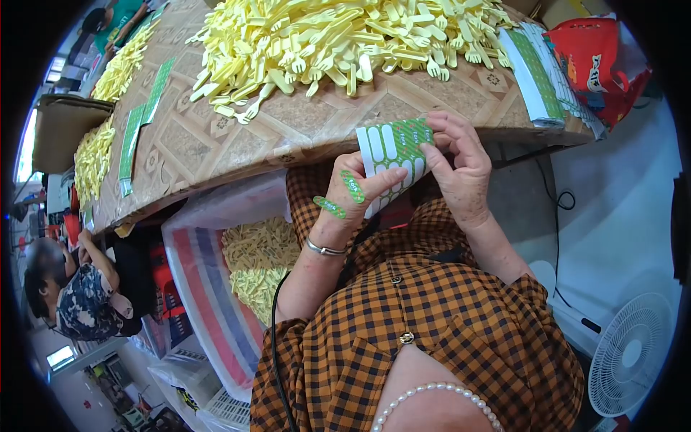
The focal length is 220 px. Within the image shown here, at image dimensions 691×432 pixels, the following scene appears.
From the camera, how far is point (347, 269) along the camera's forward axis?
1.389 feet

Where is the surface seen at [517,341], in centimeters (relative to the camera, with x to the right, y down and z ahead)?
(16.2, 10.8, 14.7)

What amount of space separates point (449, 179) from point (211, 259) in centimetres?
105.7

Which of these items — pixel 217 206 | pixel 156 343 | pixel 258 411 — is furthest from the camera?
pixel 156 343

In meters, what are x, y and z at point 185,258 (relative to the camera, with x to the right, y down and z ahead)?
(-0.684, 0.121, 0.746)

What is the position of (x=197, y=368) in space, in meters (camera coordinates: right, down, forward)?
(-1.040, 0.955, 1.039)

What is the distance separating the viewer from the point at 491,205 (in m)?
1.101

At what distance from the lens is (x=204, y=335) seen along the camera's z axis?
69.7cm

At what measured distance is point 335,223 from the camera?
0.272 meters

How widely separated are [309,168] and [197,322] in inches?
30.25

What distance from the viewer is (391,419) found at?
0.133m

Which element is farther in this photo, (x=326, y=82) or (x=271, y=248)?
(x=271, y=248)

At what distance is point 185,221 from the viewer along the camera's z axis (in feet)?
2.177

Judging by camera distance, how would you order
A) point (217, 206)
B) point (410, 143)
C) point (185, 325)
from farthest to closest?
point (185, 325) > point (217, 206) > point (410, 143)

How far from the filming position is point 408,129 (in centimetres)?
23.8

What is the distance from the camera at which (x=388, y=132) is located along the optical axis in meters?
0.240

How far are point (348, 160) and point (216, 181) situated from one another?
301 mm

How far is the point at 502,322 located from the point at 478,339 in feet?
0.102

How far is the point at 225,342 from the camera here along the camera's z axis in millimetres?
787

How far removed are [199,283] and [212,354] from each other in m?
0.317

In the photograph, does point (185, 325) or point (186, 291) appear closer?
point (186, 291)

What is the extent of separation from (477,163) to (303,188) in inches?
15.06

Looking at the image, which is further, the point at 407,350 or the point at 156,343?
the point at 156,343
